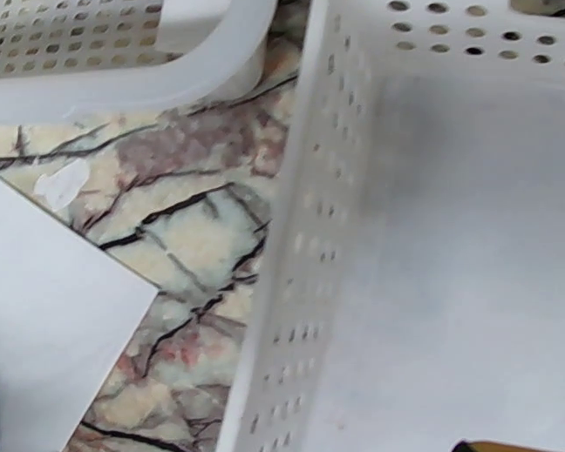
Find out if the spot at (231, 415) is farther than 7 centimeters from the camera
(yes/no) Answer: yes
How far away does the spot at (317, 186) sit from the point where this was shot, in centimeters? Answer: I'd estimate 19.2 centimeters.
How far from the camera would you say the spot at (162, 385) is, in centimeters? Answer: 26.4 centimeters.
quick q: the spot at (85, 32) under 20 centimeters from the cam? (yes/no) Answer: no
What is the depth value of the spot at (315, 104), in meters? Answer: The depth is 0.180 meters.
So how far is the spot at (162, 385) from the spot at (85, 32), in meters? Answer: That's roughly 0.192 meters.
